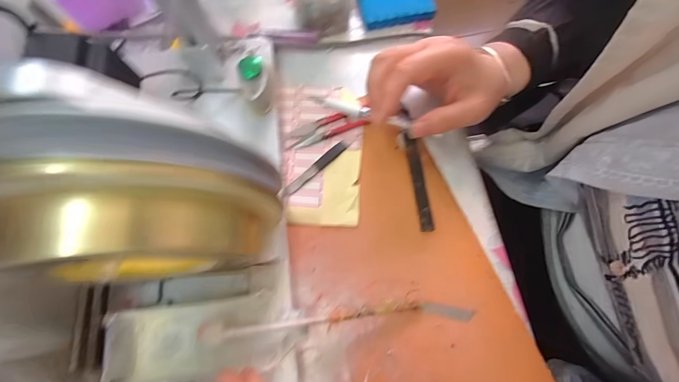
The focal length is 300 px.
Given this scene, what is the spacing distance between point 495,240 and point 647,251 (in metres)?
0.099

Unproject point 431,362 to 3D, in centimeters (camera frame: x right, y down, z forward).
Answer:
(7.3, 13.6, 24.0)

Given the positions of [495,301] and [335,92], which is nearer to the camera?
[495,301]

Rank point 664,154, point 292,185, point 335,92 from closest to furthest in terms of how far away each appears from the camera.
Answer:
point 664,154
point 292,185
point 335,92

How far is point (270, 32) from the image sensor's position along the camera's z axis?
1.091ft

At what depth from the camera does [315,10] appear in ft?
1.025

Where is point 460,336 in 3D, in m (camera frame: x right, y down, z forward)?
(0.098, 0.118, 0.245)

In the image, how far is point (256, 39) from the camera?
0.326 m

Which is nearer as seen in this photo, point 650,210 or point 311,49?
point 650,210

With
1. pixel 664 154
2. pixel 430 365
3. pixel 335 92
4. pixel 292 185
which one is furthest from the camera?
pixel 335 92

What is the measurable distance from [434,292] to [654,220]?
0.148m

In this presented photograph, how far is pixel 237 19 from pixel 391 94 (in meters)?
0.245

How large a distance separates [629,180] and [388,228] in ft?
0.543

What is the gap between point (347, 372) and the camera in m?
0.239

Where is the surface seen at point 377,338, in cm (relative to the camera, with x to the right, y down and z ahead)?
(3.1, 11.9, 24.6)

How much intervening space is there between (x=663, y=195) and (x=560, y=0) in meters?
0.192

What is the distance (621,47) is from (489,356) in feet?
0.746

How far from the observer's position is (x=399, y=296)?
0.835 feet

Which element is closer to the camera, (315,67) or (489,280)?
(489,280)

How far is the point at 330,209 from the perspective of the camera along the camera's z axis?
283 millimetres

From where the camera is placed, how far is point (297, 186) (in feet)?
0.942

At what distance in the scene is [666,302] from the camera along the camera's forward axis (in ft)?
0.580

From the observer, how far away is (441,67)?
0.232 meters
